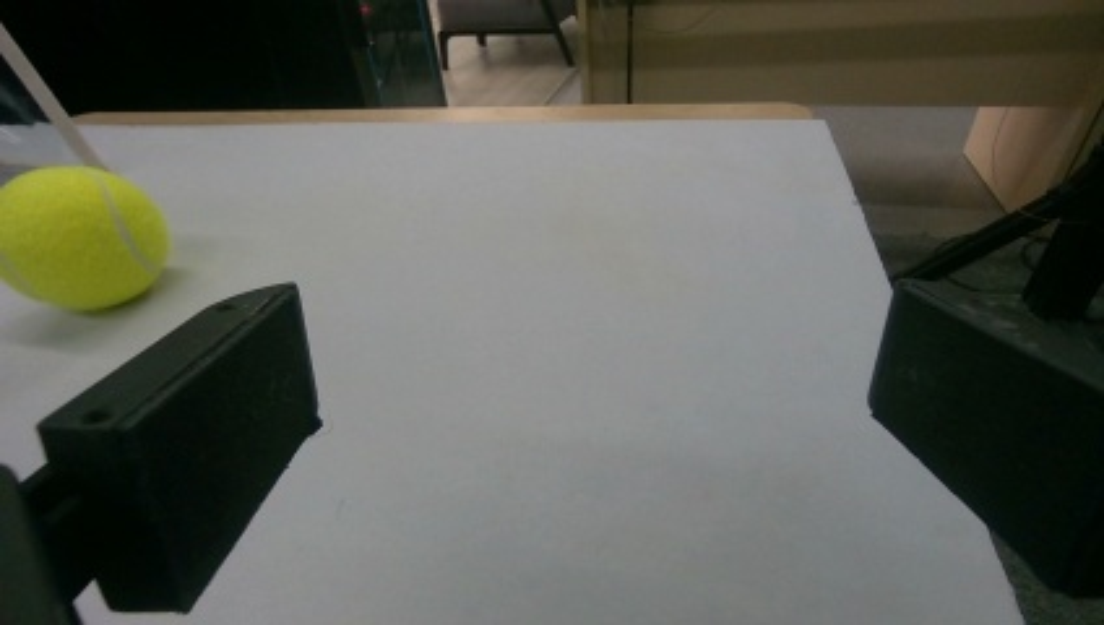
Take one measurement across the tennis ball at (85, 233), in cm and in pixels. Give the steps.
Actual span ≈ 6.4 cm
Opposite edges: (85, 167), (85, 311)
Span in the image = 311 - 167 = 144 px
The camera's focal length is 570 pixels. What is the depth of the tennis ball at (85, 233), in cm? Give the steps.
Depth = focal length × actual span / span in the image = 570 × 6.4 / 144 = 25.3 cm
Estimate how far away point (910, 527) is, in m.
0.15
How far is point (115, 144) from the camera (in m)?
0.48
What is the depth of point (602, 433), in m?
0.18
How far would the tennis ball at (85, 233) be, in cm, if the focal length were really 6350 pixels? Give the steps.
Depth = focal length × actual span / span in the image = 6350 × 6.4 / 144 = 282.2 cm
